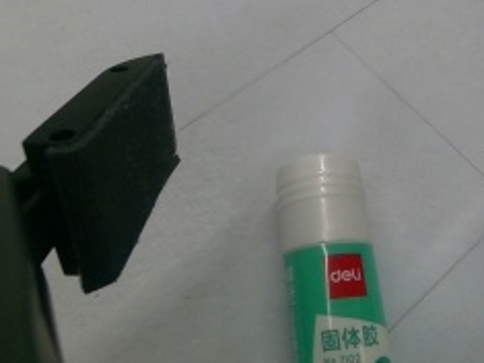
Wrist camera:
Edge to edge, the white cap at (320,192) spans 24 millimeters.
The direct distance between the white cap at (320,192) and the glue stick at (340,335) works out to 35 millimeters.
